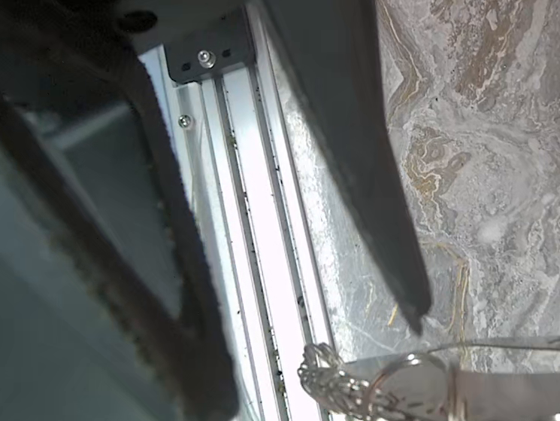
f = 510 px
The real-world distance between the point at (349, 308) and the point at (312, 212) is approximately 3 inches.
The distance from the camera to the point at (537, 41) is 14 inches.
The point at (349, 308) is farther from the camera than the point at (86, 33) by 11 inches.
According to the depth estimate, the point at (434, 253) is 14 inches from the camera.
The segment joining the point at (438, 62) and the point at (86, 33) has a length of 13 inches.
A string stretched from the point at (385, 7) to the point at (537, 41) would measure 5 inches.
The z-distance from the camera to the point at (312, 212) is 16 inches.
